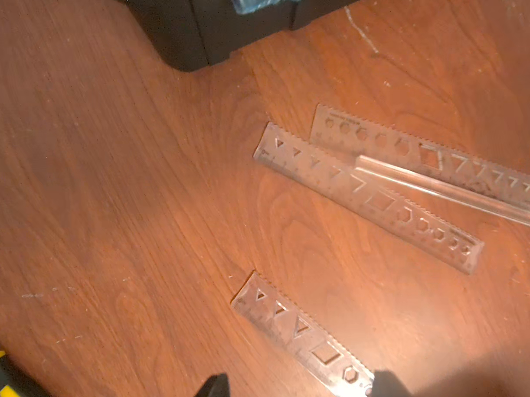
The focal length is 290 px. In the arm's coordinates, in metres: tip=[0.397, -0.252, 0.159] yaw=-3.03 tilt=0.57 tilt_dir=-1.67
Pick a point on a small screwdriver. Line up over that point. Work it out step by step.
Small screwdriver: at (10, 393)
Going straight down, the gripper lands at: (281, 297)
Error right in the image ≈ -0.181 m
Error up in the image ≈ -0.052 m
Image right, in the arm's axes = (cos(yaw), sin(yaw)) = (cos(-3.03), sin(-3.03)) = (-0.994, -0.111)
Image up, in the arm's axes = (-sin(yaw), cos(yaw)) = (0.111, -0.994)
Move = error right · image right + error up · image up = -0.181 · (-0.994, -0.111) + (-0.052) · (0.111, -0.994) = (0.174, 0.072) m
Target = tip + move = (0.397, -0.252) + (0.174, 0.072) = (0.571, -0.180) m
Length of the move = √(0.174² + 0.072²) = 0.188 m
Lined up before moving (within 0.02 m)? 0.188 ≥ 0.02, so no
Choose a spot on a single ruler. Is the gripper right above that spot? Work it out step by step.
Single ruler: at (298, 337)
Going straight down, the gripper lands at: (281, 297)
Error right in the image ≈ 0.015 m
Error up in the image ≈ -0.031 m
Image right, in the arm's axes = (cos(yaw), sin(yaw)) = (cos(-3.03), sin(-3.03)) = (-0.994, -0.111)
Image up, in the arm's axes = (-sin(yaw), cos(yaw)) = (0.111, -0.994)
Move = error right · image right + error up · image up = 0.015 · (-0.994, -0.111) + (-0.031) · (0.111, -0.994) = (-0.018, 0.029) m
Target = tip + move = (0.397, -0.252) + (-0.018, 0.029) = (0.379, -0.223) m
Length of the move = √((-0.018)² + 0.029²) = 0.034 m
Lined up (within 0.02 m)? 0.034 ≥ 0.02, so no
